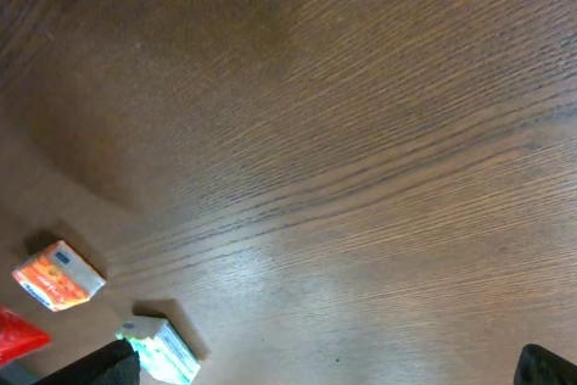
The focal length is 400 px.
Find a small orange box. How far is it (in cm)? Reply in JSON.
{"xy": [56, 275], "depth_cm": 33.2}
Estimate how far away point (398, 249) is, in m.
0.24
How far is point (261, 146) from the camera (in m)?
0.23
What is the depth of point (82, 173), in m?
0.28
